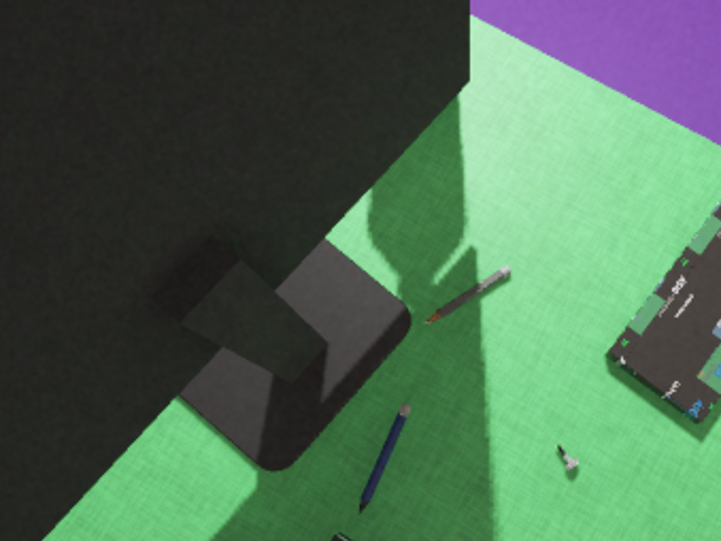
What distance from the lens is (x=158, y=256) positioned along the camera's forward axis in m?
0.432

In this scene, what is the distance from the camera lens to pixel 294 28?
393mm

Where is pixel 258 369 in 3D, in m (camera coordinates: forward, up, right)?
(0.706, -0.103, -0.102)

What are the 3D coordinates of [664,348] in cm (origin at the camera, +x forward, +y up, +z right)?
(63.4, -7.7, 30.6)

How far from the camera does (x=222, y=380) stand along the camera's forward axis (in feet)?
2.326

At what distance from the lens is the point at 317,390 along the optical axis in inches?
27.16

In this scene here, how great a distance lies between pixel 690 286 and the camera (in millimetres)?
649

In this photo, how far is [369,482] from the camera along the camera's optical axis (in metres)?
0.654

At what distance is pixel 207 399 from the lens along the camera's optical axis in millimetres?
705

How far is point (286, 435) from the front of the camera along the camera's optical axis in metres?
0.681
